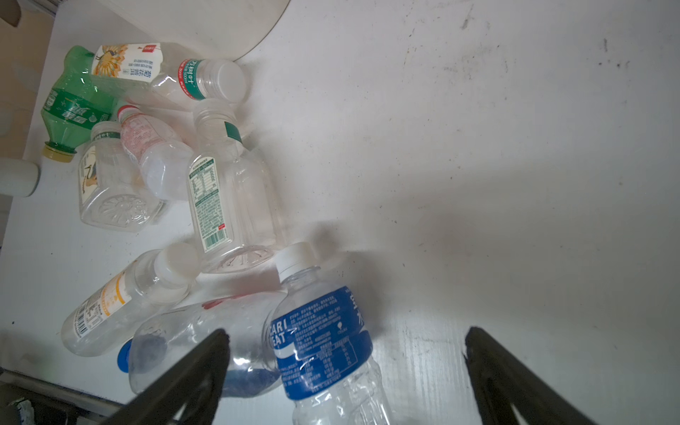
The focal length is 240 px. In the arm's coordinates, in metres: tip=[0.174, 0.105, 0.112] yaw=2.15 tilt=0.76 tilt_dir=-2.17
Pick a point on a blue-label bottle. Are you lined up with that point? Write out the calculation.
Blue-label bottle: pixel (323, 331)
Spot straight below the gripper: (391, 303)
Offset right in the picture ≈ -0.033 m
Offset up in the picture ≈ -0.010 m
Picture right, in the arm's axes = (cos(yaw), sin(yaw)) = (cos(2.15), sin(2.15)) = (-0.547, 0.837)
Picture up, in the arm's axes = (-sin(yaw), cos(yaw)) = (-0.837, -0.547)
Move = offset right * picture right + offset up * picture up = -0.033 * (-0.547, 0.837) + (-0.010) * (-0.837, -0.547) = (0.026, -0.022) m
Target = tip + move = (0.174, 0.105) + (0.026, -0.022) = (0.200, 0.083) m
Distance to move = sqrt(0.026^2 + (-0.022)^2) = 0.034 m
Lined up (within 0.02 m)? 0.034 >= 0.02, so no
